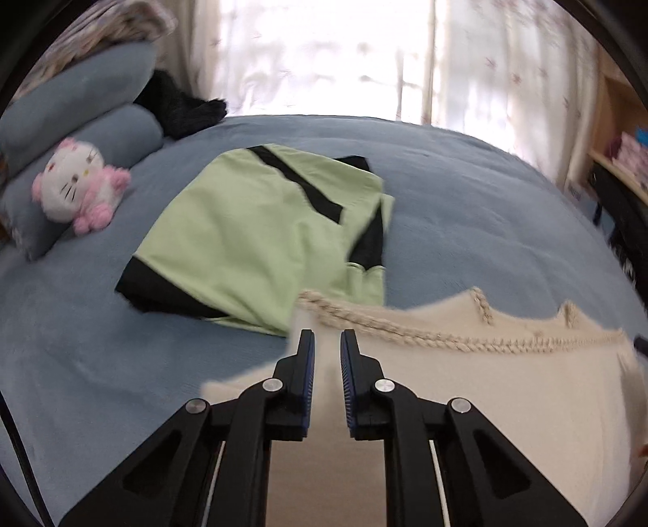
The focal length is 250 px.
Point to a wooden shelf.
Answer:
(617, 171)

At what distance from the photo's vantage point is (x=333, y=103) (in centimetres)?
87.2

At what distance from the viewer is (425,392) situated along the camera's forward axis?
0.487 ft

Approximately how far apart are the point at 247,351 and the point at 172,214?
186 millimetres

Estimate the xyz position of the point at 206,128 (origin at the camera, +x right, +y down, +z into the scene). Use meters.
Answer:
(-0.405, -0.512, 0.696)

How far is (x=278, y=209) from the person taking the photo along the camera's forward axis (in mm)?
268

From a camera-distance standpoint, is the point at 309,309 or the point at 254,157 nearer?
the point at 309,309

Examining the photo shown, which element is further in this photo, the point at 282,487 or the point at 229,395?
the point at 229,395

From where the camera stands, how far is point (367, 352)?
0.554ft

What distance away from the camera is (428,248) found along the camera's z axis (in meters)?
0.289

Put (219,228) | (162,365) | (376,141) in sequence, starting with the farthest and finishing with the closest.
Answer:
(376,141)
(219,228)
(162,365)

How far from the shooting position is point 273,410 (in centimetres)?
6.9

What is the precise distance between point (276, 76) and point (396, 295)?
1.029 metres

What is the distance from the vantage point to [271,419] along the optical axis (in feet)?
0.213

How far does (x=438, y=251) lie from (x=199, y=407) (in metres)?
0.293

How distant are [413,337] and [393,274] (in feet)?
0.314

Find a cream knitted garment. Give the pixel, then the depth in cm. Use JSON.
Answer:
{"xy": [466, 377], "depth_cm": 15.5}

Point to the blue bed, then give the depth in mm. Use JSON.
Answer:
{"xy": [466, 211], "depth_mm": 359}

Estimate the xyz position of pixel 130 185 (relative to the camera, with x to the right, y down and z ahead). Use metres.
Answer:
(-0.435, -0.203, 0.416)

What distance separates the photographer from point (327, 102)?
34.25 inches
